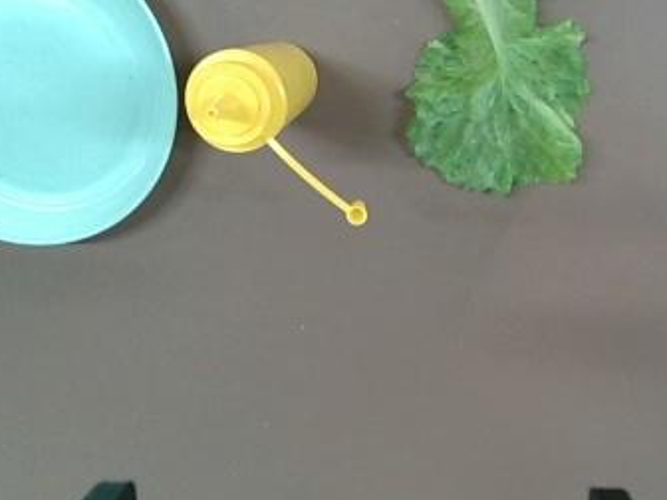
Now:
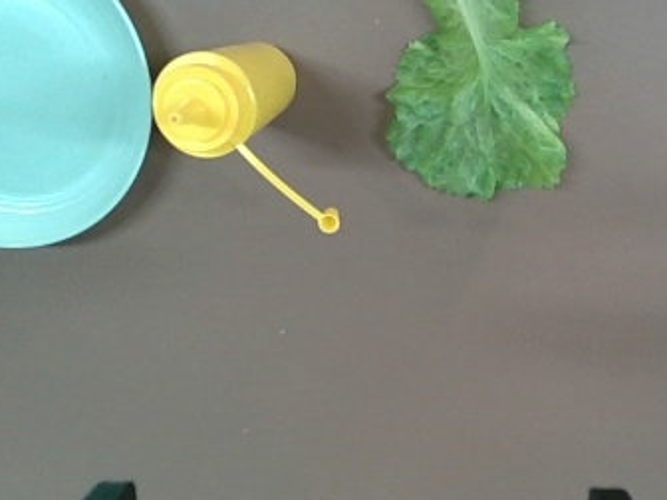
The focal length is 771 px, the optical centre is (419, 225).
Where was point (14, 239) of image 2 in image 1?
[41, 236]
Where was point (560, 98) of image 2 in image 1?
[575, 95]
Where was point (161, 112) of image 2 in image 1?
[196, 107]
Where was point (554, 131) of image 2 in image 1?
[570, 127]
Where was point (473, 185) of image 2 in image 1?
[491, 181]
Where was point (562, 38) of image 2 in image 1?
[578, 36]
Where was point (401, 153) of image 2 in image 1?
[421, 150]
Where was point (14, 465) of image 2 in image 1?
[39, 460]
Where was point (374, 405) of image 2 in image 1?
[393, 398]
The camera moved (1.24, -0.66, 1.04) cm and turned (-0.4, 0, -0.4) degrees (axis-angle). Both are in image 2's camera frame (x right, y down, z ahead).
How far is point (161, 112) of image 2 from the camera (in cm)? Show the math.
Match in image 1: (196, 107)
Lens distortion: small
With the camera's turn undone = (196, 107) rotated by (0.4, 0, 0.4) degrees = (197, 100)
Parallax in x = 197 − 161 = 36 px
Pixels from centre = 197 − 419 = -222 px
Depth = (focal length × move right − pixels from centre × move ahead) ÷ parallax = (771 × 1.24 − (-222) × 1.04) ÷ 36 = (956.04 − (-230.88)) ÷ 36 = 1186.92 ÷ 36 = 33.0 cm
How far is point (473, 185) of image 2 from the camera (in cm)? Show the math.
Match in image 1: (491, 181)
Lens distortion: small
With the camera's turn undone = (491, 181) rotated by (0.4, 0, 0.4) degrees = (491, 176)
Parallax in x = 491 − 473 = 18 px
Pixels from centre = 491 − 419 = 72 px
Depth = (focal length × move right − pixels from centre × move ahead) ÷ parallax = (771 × 1.24 − 72 × 1.04) ÷ 18 = (956.04 − 74.88) ÷ 18 = 881.16 ÷ 18 = 49.0 cm
